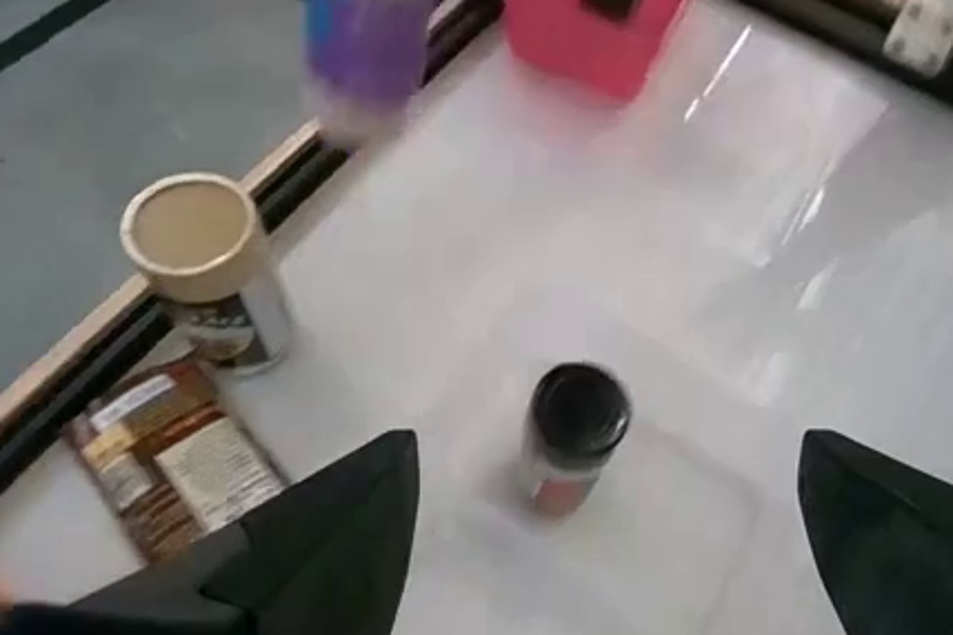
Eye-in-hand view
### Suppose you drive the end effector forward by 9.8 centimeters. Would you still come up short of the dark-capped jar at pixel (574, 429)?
yep

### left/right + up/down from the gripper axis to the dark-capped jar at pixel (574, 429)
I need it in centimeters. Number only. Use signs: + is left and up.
0.1, -8.5

